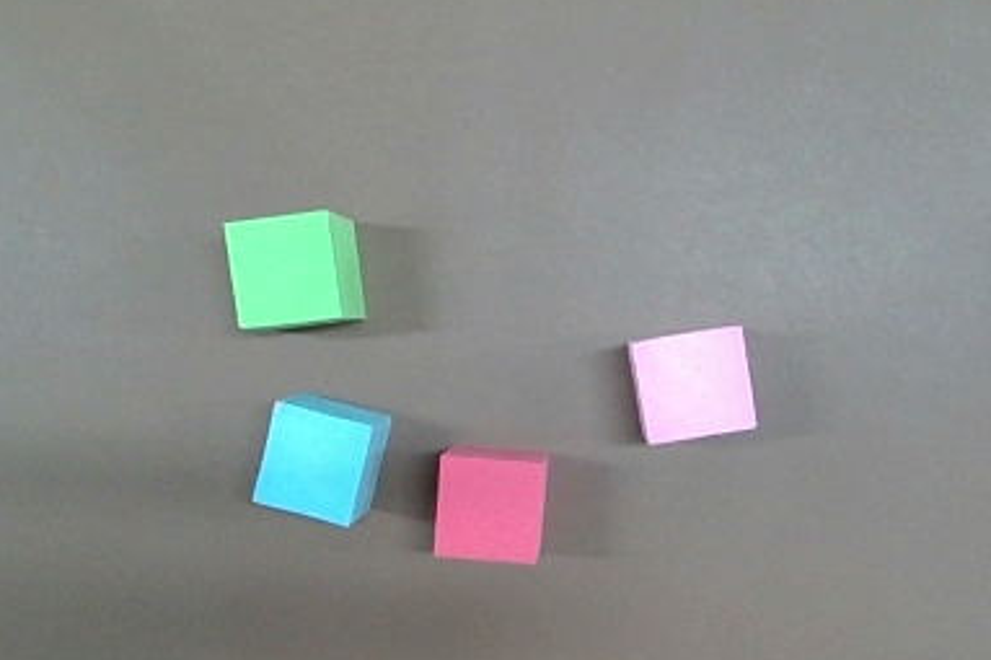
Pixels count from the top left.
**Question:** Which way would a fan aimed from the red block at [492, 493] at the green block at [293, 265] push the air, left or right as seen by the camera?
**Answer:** left

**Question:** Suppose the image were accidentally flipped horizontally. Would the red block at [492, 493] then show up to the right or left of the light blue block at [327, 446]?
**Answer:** left

